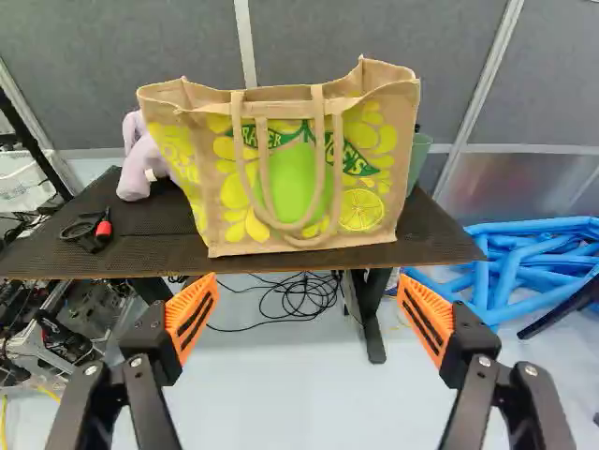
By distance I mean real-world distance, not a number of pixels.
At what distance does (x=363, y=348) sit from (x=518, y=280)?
2.843 ft

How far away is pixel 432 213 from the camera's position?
63.3 cm

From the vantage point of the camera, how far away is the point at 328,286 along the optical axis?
117.0 centimetres

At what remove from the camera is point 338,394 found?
2.658ft

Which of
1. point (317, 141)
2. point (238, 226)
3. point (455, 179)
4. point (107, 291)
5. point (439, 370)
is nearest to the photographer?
point (439, 370)

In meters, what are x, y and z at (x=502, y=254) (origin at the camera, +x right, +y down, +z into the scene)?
(1.006, 0.106, 1.149)

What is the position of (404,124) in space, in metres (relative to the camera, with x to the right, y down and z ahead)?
(0.154, -0.178, 0.359)

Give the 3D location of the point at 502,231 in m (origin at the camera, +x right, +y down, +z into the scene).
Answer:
(1.020, -0.016, 1.165)

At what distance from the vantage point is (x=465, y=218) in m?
1.226

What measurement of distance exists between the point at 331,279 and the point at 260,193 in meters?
0.844

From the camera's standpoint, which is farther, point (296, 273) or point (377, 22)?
point (296, 273)

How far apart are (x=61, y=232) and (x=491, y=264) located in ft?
5.338

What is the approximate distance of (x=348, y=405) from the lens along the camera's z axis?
2.565 ft

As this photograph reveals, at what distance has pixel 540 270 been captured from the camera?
1.051 metres

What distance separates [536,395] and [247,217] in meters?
0.454

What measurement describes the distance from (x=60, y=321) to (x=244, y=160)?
84.0cm

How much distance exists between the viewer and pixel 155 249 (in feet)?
1.642

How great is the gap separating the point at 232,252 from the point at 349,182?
0.285 metres

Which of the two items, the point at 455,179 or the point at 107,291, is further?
the point at 455,179

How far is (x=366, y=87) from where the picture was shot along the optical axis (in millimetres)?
424

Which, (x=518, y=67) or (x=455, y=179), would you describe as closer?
(x=518, y=67)

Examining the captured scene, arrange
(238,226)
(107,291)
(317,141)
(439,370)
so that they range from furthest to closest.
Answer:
(107,291) → (238,226) → (317,141) → (439,370)

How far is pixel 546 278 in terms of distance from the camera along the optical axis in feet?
3.350
